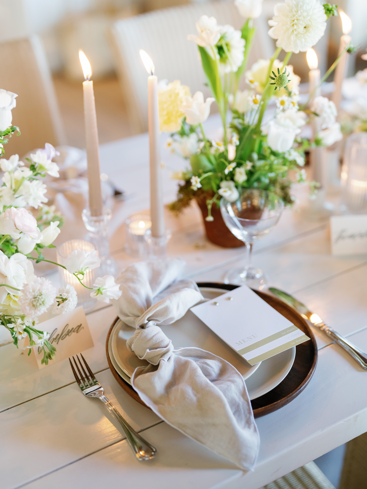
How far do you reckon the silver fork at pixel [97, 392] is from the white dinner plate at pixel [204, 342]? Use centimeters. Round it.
18 centimeters
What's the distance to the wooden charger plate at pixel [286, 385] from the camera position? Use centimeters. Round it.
96 centimeters
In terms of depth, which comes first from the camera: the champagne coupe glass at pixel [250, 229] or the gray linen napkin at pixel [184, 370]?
The gray linen napkin
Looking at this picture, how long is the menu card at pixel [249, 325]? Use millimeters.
173 millimeters
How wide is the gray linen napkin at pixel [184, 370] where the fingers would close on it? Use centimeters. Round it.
12 centimeters
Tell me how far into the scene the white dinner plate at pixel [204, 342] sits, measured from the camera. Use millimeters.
1037 millimeters
